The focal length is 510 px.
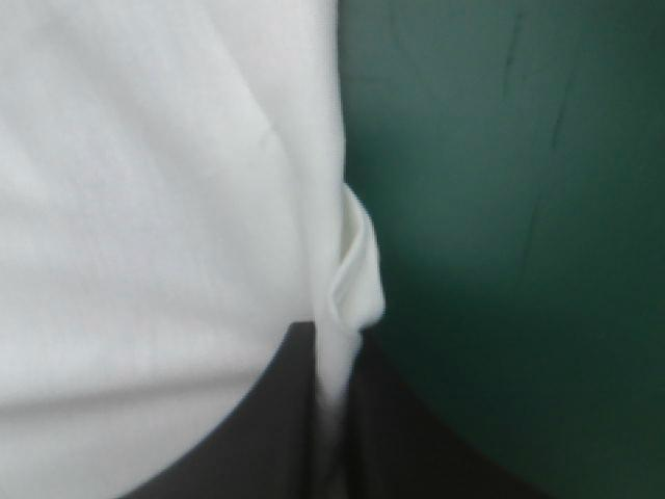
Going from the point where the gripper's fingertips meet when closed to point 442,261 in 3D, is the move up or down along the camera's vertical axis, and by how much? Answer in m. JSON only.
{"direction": "up", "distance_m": 0.023}

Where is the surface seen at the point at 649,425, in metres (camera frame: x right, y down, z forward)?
(0.072, 0.045, 0.117)

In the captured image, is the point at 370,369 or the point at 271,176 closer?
the point at 370,369

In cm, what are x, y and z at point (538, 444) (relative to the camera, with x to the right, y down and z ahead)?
(4.8, 5.0, 11.8)

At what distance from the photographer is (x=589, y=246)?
0.11 m

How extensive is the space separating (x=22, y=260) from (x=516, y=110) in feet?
0.38

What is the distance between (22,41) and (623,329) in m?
0.15

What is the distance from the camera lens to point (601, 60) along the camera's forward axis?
4.05 inches

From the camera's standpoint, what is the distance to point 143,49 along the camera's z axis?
11.8 centimetres

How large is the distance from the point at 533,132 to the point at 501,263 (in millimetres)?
28

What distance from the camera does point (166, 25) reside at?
0.12 meters

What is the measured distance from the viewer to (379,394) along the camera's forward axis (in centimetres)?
8.5

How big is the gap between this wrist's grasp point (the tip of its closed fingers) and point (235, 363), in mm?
25

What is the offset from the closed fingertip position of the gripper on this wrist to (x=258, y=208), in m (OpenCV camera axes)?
(-0.018, -0.035, 0.003)

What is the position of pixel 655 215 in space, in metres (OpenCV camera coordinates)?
(0.068, -0.002, 0.108)

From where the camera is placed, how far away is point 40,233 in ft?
0.40

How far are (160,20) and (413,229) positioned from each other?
7.4 cm

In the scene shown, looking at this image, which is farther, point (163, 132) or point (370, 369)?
point (163, 132)

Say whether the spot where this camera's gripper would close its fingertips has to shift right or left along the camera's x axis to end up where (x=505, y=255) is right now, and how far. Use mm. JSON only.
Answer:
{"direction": "right", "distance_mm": 36}

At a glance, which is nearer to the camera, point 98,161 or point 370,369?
point 370,369

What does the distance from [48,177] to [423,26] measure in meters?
0.09

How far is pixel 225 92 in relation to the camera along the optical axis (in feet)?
0.40

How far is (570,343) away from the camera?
0.372ft

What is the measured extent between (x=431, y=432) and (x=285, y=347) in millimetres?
37

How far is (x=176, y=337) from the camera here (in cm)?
12.5
